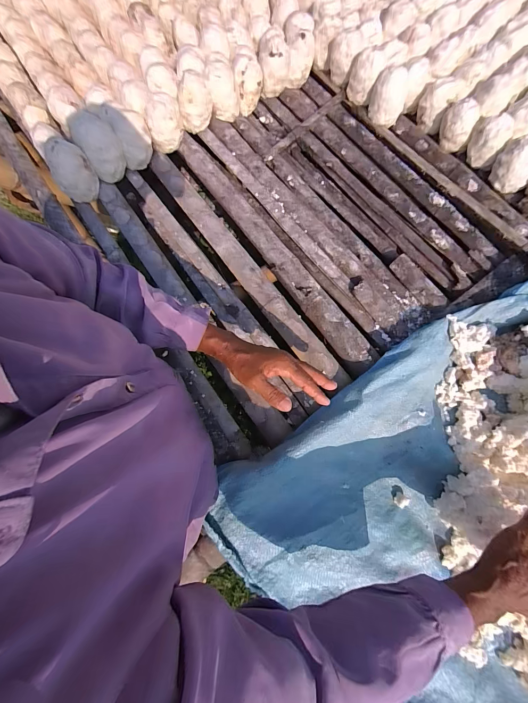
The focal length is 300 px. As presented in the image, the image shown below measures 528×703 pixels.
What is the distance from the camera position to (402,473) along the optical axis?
0.511 meters

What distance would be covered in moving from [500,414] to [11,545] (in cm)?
65.4

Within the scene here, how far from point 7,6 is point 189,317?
1007 mm

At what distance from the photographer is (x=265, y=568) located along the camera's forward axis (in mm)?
437

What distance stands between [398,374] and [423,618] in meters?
0.321

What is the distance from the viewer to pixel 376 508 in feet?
1.601

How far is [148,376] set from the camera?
0.315 m

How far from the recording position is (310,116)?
0.764 meters

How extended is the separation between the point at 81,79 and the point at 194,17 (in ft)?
1.027

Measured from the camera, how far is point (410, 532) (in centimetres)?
48.1

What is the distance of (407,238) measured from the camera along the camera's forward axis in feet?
2.207

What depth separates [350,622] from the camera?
0.988ft

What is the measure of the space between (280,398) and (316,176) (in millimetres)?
606

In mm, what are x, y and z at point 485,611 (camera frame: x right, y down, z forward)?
(235, 277, 322)

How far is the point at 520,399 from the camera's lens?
1.735 ft

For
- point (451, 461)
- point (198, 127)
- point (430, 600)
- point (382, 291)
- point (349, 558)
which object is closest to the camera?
point (430, 600)

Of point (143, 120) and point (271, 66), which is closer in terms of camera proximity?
point (143, 120)

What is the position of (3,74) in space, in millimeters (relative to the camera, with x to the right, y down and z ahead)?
(-583, -621, 677)

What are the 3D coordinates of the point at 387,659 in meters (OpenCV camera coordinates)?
(0.110, 0.275, 0.270)

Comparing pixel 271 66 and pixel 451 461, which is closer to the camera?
pixel 451 461

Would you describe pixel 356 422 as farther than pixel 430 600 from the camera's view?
Yes

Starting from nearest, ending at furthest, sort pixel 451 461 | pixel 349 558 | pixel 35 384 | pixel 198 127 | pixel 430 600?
pixel 35 384 < pixel 430 600 < pixel 349 558 < pixel 451 461 < pixel 198 127

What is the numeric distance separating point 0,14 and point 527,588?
4.835 feet
